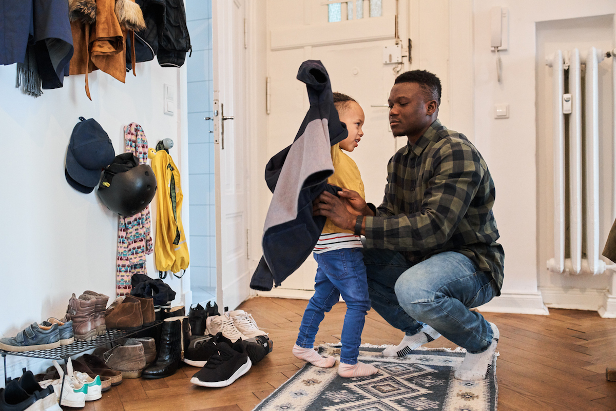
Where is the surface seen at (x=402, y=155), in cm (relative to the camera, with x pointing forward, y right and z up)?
(185, 37, 19)

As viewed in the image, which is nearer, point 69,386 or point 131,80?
point 69,386

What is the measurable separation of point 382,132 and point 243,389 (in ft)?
6.40

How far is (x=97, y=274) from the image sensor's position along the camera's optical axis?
2.11 m

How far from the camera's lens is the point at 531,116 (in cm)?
277

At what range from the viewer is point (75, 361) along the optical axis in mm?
1704

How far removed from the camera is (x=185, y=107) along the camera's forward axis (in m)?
2.78

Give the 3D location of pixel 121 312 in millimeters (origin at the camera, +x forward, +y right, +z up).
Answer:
(1812, -707, -406)

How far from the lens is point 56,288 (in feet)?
6.14

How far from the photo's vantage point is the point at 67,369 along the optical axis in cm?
158

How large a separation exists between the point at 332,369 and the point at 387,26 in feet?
7.21

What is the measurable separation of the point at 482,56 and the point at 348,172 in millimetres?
1678

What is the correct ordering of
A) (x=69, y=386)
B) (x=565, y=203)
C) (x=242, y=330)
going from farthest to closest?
(x=565, y=203) > (x=242, y=330) > (x=69, y=386)

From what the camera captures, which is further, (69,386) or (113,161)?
(113,161)

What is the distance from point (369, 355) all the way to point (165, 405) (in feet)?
2.70

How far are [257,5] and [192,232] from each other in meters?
1.76

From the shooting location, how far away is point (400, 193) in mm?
1833

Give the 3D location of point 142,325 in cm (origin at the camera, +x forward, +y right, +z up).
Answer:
(185, -64, -46)

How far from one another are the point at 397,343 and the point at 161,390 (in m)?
1.03

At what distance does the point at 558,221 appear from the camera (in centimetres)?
268

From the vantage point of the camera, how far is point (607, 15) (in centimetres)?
269

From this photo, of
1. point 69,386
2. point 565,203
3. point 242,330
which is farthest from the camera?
point 565,203

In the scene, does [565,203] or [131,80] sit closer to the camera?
[131,80]
